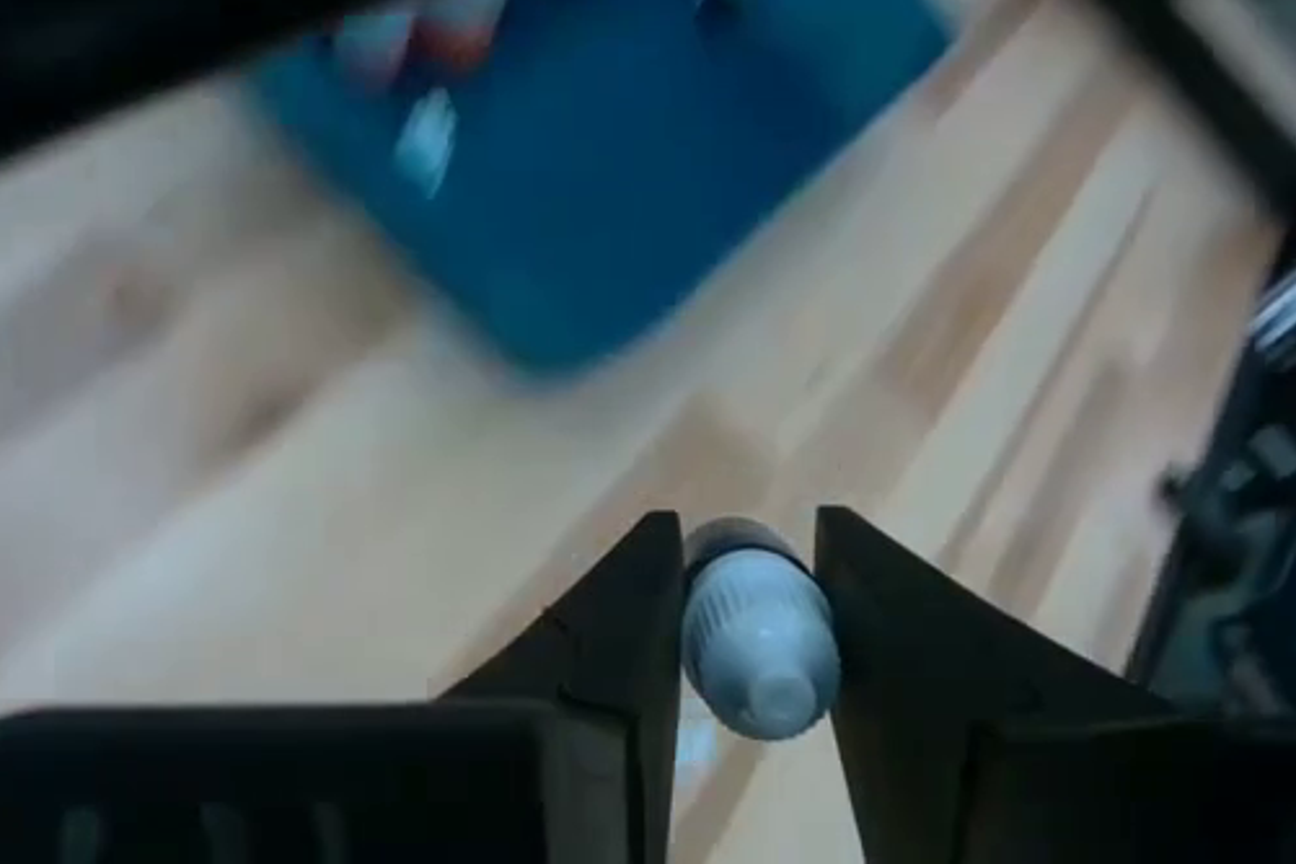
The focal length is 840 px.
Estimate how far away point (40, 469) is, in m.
0.227
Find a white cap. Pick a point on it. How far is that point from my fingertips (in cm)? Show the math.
Where the fingertips would meet: pixel (758, 553), depth: about 11.0 cm
White cap: pixel (759, 642), depth: about 8.5 cm
Forward = object depth - fingertip depth = 8.5 - 11.0 = -2.5 cm
Right of the fingertips: about -0.2 cm
Down from the fingertips: about 0.5 cm
Straight-line distance = sqrt(forward^2 + right^2 + down^2) = sqrt((-2.5)^2 + (-0.2)^2 + 0.5^2) = 2.6 cm
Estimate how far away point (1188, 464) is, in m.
0.447
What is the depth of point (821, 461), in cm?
34.1
